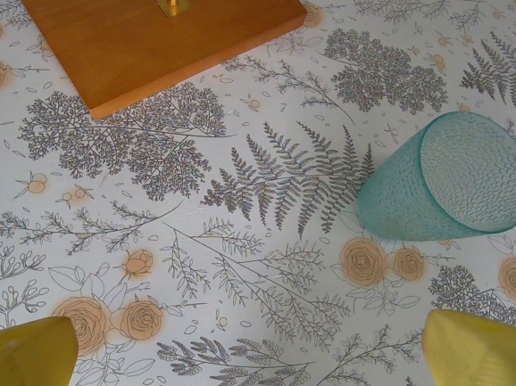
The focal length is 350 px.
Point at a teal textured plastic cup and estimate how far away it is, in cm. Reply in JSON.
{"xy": [452, 184], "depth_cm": 24.8}
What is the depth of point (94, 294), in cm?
24.0
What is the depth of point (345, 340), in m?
0.262
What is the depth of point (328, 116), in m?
0.310
